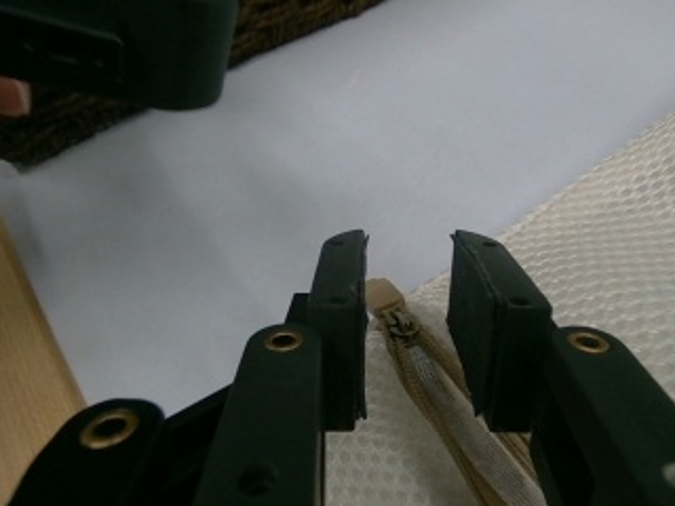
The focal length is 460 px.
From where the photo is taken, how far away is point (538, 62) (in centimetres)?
21.6

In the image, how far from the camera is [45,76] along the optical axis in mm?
83

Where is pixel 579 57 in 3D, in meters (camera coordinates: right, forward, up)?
(0.118, 0.215, 0.095)

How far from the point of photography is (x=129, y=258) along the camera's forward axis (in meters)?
0.17

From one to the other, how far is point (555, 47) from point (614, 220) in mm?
115

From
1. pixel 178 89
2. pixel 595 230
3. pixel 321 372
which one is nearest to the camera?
pixel 321 372

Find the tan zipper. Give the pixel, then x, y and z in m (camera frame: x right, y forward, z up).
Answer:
[429,370], at (0.023, 0.115, -0.030)

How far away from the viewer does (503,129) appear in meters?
0.19

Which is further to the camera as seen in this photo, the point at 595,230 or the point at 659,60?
the point at 659,60

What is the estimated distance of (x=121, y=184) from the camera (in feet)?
0.65

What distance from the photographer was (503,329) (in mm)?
70

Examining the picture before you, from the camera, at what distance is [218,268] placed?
16.6 cm

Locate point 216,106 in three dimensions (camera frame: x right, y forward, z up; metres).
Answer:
(-0.058, 0.225, 0.071)

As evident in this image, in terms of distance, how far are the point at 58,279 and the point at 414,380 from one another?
0.14 metres

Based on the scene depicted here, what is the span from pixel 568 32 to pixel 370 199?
0.15m

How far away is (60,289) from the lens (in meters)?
0.17

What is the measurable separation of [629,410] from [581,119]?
0.17m

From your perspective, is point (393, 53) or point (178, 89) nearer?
point (178, 89)
